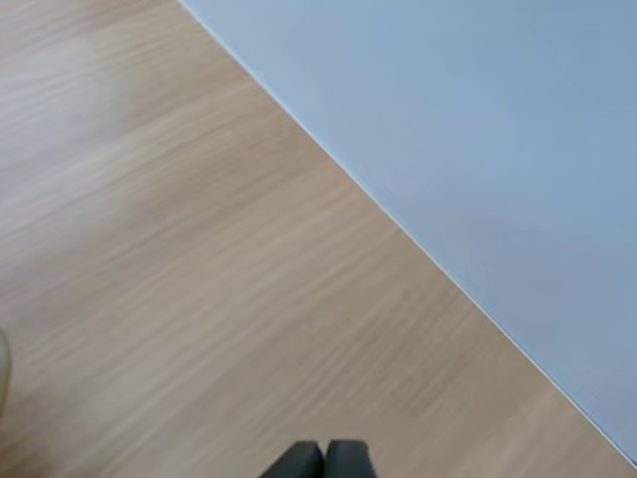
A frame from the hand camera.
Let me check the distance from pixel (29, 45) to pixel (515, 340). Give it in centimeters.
35.2 centimeters
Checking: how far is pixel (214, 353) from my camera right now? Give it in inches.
12.9 inches
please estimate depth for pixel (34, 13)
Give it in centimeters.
44.1 centimeters
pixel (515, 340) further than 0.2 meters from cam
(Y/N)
Y
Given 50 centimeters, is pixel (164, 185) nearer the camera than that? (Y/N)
Y
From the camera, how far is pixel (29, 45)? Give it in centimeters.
42.7 centimeters
